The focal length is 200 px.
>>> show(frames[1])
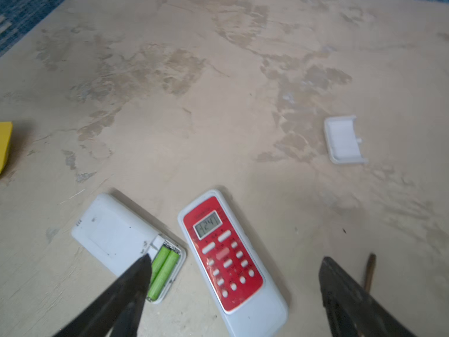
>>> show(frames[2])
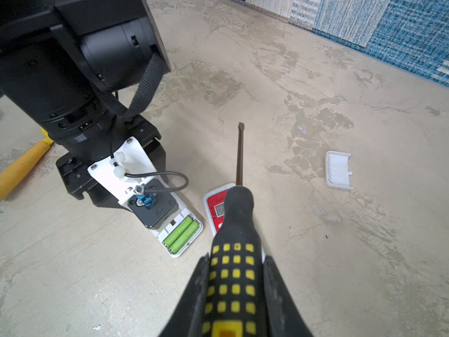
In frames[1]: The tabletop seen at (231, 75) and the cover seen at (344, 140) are 18.0 cm apart.
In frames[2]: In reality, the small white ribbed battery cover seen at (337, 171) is 3.8 cm wide.
